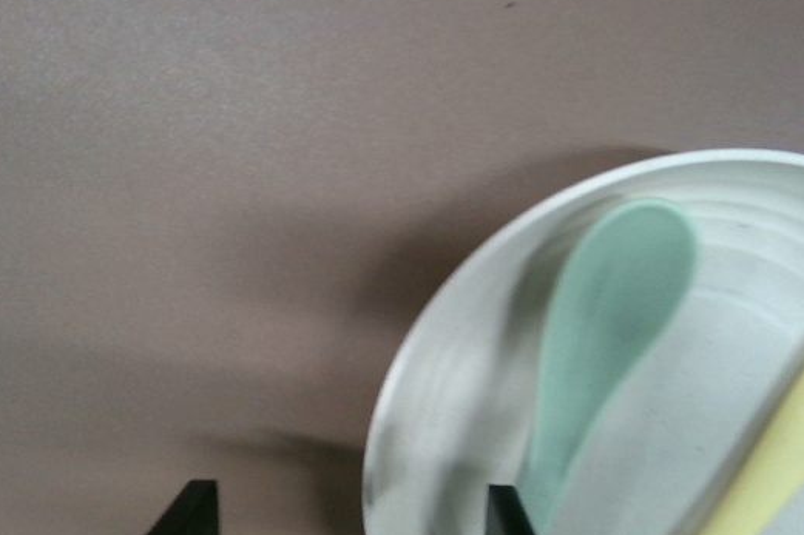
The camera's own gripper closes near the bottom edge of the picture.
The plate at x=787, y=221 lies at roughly 7 inches from the camera.
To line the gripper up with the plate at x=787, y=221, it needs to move 5 inches to the right.
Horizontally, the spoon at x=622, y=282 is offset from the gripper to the right.
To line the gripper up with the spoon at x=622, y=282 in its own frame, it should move 3 inches to the right and 3 inches up.
